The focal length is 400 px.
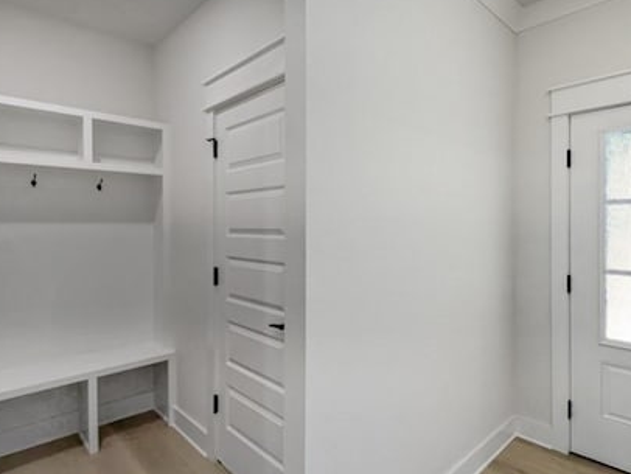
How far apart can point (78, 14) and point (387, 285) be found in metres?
2.19

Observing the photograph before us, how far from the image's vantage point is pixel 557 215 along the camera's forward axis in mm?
2133

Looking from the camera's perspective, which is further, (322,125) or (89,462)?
(89,462)

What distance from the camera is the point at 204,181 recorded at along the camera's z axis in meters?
2.38

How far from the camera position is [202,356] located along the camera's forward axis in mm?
2439

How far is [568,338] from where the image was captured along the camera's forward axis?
2.12 meters

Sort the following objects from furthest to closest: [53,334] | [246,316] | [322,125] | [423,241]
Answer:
[53,334] > [246,316] > [423,241] > [322,125]

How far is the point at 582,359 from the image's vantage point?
2.07 m

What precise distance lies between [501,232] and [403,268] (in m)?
0.96

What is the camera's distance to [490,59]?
211cm

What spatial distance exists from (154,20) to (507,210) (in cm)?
239

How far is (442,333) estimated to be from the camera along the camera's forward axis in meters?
1.85

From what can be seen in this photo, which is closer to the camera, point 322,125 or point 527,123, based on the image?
point 322,125

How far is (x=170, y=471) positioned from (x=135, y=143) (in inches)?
77.4

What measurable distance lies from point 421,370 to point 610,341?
1124 mm

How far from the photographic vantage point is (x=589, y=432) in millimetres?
2039

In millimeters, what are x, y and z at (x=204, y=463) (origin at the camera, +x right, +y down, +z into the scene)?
(-577, 1233, 2337)

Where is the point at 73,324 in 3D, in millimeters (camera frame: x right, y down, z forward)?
(-1424, 520, 2695)

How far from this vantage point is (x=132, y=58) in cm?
276

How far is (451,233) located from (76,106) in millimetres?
2252

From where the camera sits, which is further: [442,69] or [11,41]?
[11,41]

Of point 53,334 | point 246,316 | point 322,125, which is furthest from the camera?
point 53,334

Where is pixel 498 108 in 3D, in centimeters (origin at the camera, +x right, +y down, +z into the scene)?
(108, -76, 219)
